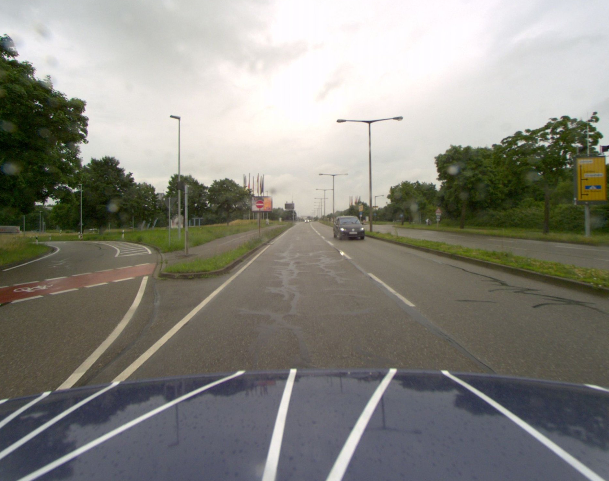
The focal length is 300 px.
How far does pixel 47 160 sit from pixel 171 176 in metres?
60.1

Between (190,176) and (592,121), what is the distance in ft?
234

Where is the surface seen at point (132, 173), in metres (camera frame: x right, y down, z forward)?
(-33.88, -13.21, 55.88)

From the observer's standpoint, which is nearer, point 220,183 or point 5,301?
point 5,301

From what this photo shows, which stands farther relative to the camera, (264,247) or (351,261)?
(264,247)

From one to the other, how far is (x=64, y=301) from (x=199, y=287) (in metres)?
2.94

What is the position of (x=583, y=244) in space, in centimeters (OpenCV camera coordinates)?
(1707, 17, 1880)

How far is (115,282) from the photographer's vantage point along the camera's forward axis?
28.1 ft

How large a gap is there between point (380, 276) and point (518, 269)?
3.45 metres

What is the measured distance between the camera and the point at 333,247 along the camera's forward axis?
53.4 feet

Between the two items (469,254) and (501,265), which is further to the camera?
(469,254)

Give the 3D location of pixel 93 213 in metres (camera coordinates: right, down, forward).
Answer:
(-37.69, -4.74, 50.89)

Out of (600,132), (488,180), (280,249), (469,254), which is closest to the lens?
(469,254)

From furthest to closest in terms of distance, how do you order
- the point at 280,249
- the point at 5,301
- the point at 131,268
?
the point at 280,249 > the point at 131,268 > the point at 5,301

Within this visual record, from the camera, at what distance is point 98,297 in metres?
6.78

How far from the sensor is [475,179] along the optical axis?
32.1 metres

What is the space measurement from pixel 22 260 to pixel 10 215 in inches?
798

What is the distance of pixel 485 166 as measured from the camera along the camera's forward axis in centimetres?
3286

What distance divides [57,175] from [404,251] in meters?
27.0

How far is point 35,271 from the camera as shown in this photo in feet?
38.3

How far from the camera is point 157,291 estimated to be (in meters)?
7.12

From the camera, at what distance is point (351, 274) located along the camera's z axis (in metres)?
8.68

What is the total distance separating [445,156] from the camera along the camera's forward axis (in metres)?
34.1
